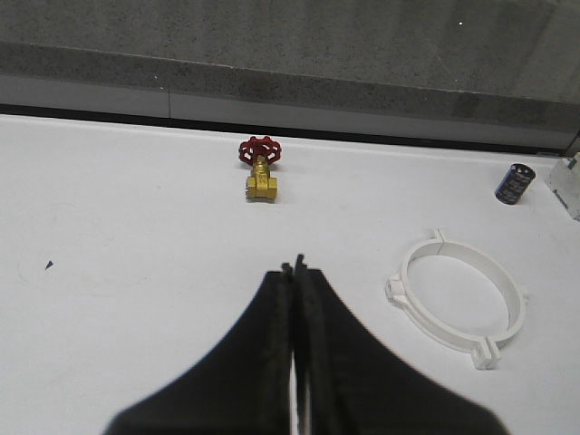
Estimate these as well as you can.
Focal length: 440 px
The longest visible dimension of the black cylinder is 0.054m.
